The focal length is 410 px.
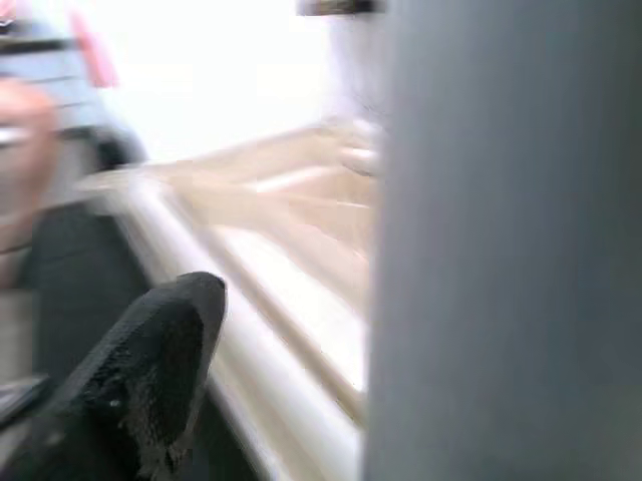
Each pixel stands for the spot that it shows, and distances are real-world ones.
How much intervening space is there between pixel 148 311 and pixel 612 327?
73mm

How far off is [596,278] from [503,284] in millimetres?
24

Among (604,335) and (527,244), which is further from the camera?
(527,244)

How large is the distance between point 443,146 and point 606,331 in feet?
0.174

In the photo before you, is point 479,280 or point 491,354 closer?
point 491,354

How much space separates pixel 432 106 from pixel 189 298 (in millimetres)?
71

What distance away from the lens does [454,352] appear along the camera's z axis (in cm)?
6.8

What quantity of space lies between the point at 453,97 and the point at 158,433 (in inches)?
3.53

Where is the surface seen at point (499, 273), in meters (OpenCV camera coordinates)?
(0.038, 0.008, 0.086)

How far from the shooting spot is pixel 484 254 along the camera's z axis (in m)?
0.089

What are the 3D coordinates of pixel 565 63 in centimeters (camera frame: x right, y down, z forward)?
(4.8, -3.4, 7.9)

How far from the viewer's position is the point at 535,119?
8.2cm

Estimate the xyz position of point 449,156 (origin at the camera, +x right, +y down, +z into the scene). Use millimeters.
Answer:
(29, -19, 94)

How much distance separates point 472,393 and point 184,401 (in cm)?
4.9

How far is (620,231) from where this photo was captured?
7.7cm

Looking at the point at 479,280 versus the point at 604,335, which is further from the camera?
the point at 479,280

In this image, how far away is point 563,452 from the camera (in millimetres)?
61

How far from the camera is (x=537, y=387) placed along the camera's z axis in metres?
0.060

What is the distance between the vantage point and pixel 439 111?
3.79 inches

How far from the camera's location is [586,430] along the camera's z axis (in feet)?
0.192

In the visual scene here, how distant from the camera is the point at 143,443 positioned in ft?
0.201
